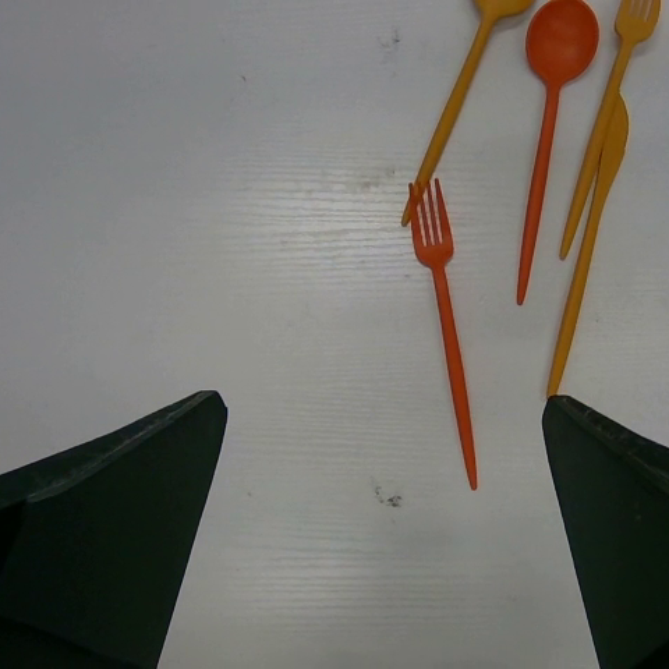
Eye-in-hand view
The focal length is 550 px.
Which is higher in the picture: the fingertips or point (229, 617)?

The fingertips.

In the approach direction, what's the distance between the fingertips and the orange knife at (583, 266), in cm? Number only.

15.0

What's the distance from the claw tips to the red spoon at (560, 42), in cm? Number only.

26.4

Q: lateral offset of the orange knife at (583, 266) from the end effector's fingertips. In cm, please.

10.8 to the right

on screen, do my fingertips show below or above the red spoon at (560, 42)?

Below.

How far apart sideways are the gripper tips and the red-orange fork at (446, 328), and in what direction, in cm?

3.0 to the right

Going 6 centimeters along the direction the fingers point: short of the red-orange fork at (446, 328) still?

Yes.

